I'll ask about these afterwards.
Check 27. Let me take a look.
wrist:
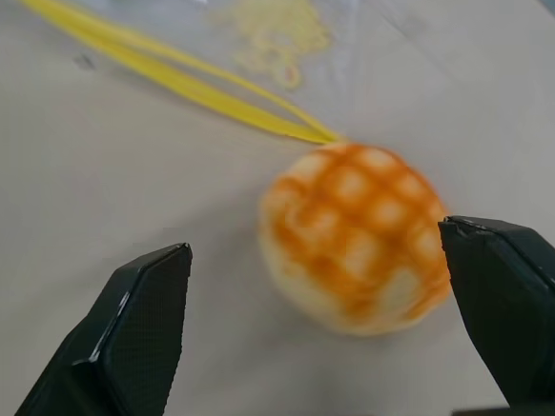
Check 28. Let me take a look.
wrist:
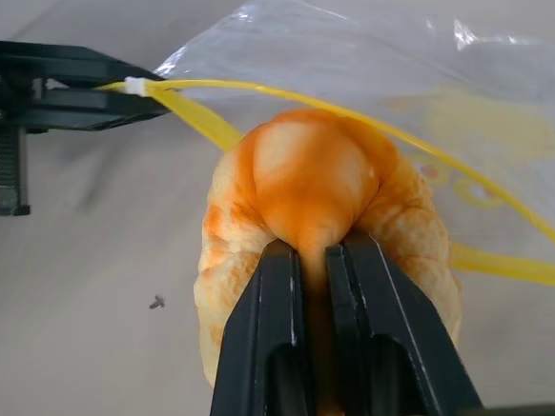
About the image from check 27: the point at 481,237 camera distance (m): 0.077
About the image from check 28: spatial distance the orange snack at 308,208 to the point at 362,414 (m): 0.041
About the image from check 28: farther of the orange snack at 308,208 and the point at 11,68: point at 11,68
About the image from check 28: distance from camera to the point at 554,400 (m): 0.126
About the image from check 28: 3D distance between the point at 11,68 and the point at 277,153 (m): 0.136
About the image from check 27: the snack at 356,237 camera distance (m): 0.141
